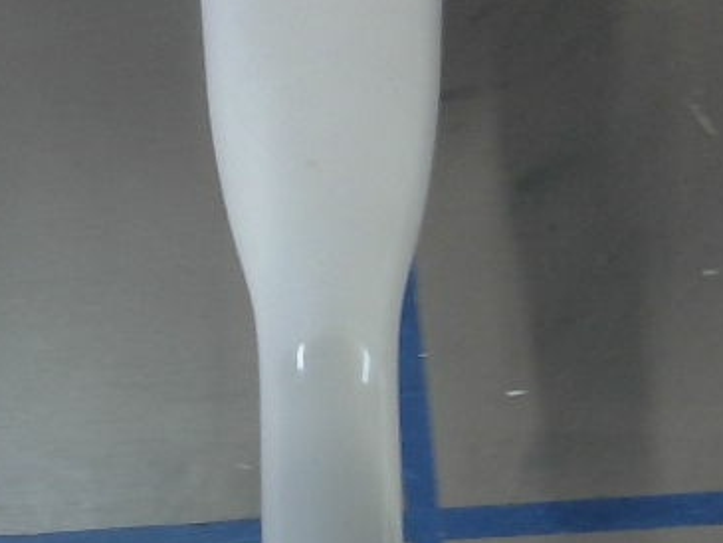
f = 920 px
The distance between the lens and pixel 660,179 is 251 millimetres.
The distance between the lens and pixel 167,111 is 249 millimetres.
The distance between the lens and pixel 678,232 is 253 millimetres.
